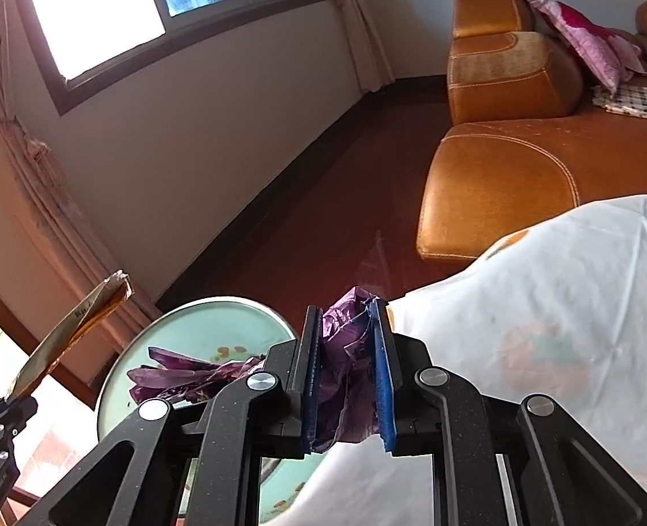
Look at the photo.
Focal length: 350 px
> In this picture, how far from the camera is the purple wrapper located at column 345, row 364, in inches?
about 4 in
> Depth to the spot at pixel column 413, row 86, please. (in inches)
about 91 in
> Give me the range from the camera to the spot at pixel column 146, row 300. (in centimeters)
about 105 cm
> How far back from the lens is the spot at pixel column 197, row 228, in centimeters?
about 136 cm
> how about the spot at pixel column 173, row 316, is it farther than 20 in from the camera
nope
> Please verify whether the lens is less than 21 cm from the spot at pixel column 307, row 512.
yep
